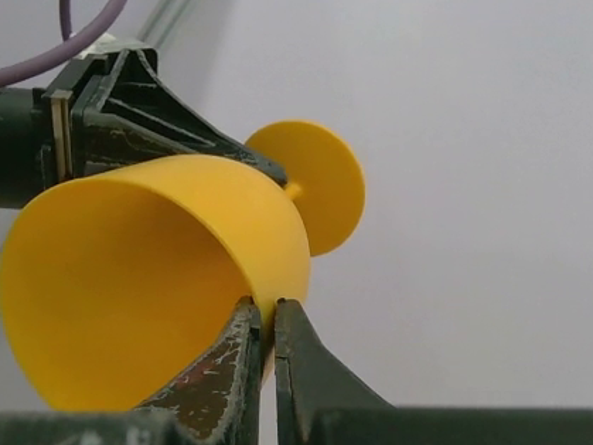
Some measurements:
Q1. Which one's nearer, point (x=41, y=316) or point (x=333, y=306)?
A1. Point (x=41, y=316)

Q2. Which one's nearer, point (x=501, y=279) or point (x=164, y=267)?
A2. Point (x=164, y=267)

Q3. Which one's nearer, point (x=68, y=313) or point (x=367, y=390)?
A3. Point (x=367, y=390)

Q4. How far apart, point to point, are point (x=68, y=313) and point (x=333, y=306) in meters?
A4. 0.46 m

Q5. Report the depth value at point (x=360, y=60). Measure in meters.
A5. 0.67 m

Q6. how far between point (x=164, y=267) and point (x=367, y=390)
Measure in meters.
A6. 0.13 m

